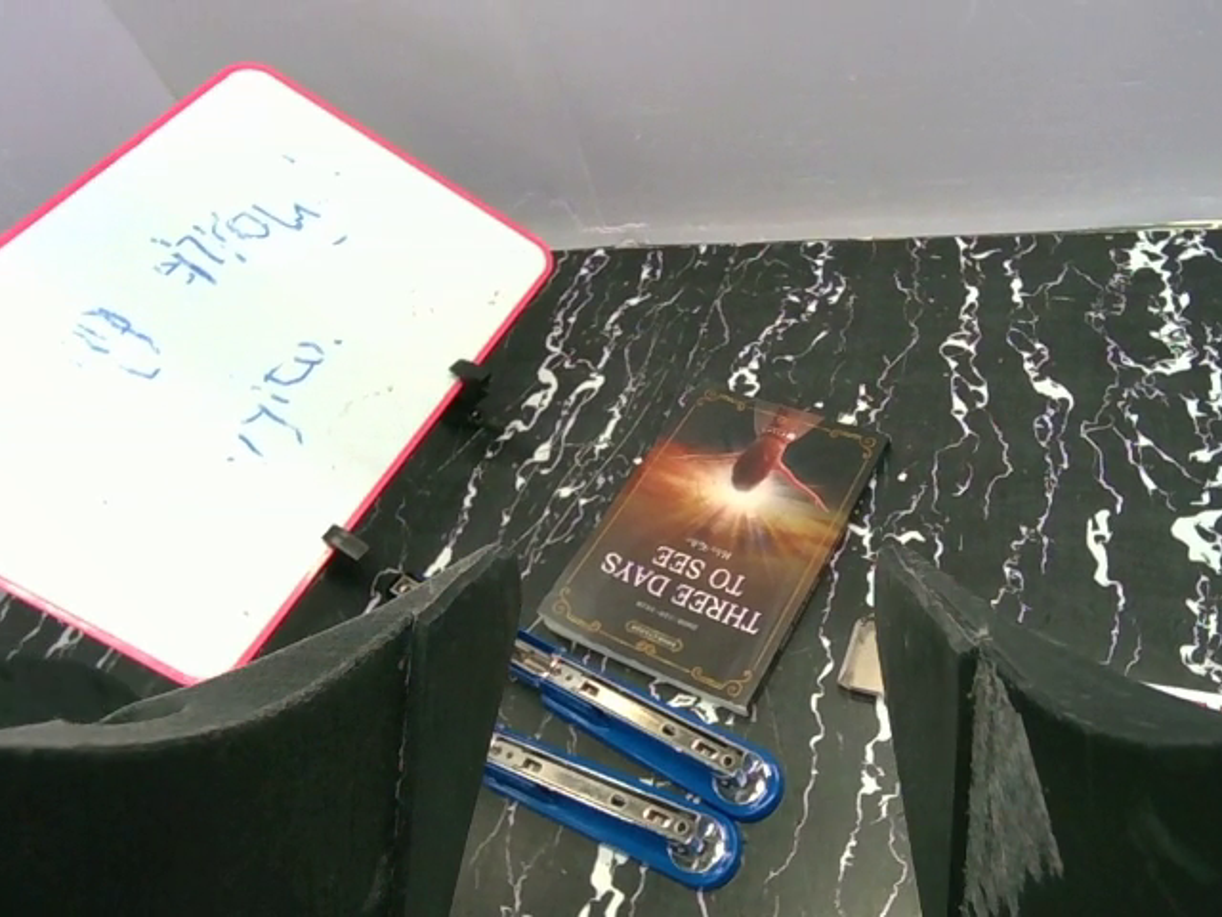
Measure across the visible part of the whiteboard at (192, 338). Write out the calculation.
Physical size ~ 41.3 cm
Endpoints: (1, 586), (357, 127)
Size in pixels = sqrt((357 - 1)**2 + (586 - 127)**2) = 581 px
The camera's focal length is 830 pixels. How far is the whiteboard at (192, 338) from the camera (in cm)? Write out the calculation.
Depth = focal length * physical size / size in pixels = 830 * 41.3 / 581 = 59.0 cm
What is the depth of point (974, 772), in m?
0.090
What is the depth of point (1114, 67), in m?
0.582
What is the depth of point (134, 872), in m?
0.057
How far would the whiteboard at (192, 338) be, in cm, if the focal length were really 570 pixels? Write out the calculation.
Depth = focal length * physical size / size in pixels = 570 * 41.3 / 581 = 40.5 cm
